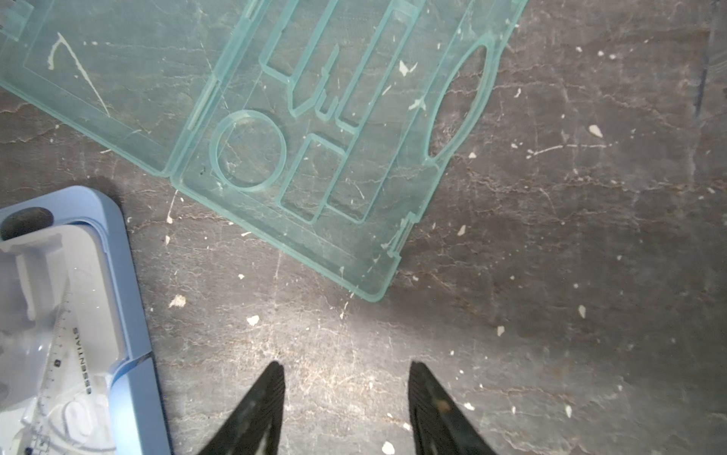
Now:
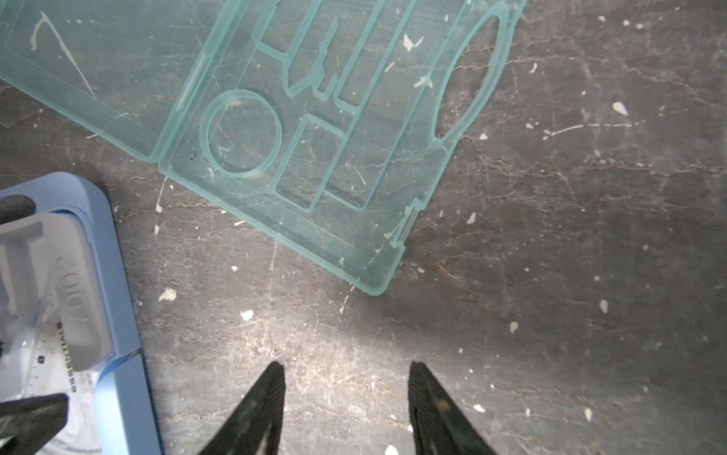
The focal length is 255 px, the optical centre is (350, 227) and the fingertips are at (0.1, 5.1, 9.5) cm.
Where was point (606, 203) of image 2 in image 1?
[583, 217]
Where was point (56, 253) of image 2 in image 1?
[74, 263]
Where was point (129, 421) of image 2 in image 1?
[141, 421]
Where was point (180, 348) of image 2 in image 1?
[189, 351]
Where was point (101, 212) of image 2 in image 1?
[115, 223]
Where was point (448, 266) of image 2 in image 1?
[440, 275]
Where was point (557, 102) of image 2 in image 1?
[539, 124]
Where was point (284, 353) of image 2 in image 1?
[287, 356]
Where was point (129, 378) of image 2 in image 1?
[141, 381]
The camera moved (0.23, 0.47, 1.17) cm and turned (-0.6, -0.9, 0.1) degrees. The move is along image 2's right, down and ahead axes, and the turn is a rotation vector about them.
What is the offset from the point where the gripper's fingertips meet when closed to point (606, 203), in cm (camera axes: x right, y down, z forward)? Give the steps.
In image 1: (583, 217)
Lens distortion: small
Without the rotation = (583, 217) rotated by (0.6, 0.9, -0.1) degrees = (591, 214)
Parallax in x = 591 - 606 = -15 px
Pixels from centre = 591 - 350 = 241 px
Depth = (focal length · move right - pixels from centre · move ahead) / parallax = (255 · 0.23 - 241 · 1.17) / (-15) = (58.65 - 281.97) / (-15) = -223.32 / (-15) = 14.9 cm
Right of the camera = (x - centre x) · depth / focal length = (606 - 350) · 14.9 / 255 = 15.0 cm
Down from the camera = (y - centre y) · depth / focal length = (203 - 227) · 14.9 / 255 = -1.4 cm
Offset = (right, down, depth) - fingertips = (15.0, -1.4, 14.9) - (0.1, 5.1, 9.5) = (14.9, -6.5, 5.4) cm
Would the fingertips close on that exact spot? no
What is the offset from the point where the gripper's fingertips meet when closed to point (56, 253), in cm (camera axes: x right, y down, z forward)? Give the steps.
In image 1: (74, 263)
Lens distortion: small
Without the rotation = (74, 263) rotated by (0.6, 0.9, -0.1) degrees = (83, 260)
Parallax in x = 83 - 56 = 27 px
Pixels from centre = 83 - 350 = -267 px
Depth = (focal length · move right - pixels from centre · move ahead) / parallax = (255 · 0.23 - (-267) · 1.17) / 27 = (58.65 - (-312.39)) / 27 = 371.04 / 27 = 13.7 cm
Right of the camera = (x - centre x) · depth / focal length = (56 - 350) · 13.7 / 255 = -15.8 cm
Down from the camera = (y - centre y) · depth / focal length = (253 - 227) · 13.7 / 255 = 1.4 cm
Offset = (right, down, depth) - fingertips = (-15.8, 1.4, 13.7) - (0.1, 5.1, 9.5) = (-15.9, -3.7, 4.2) cm
Would the fingertips close on that exact spot? no
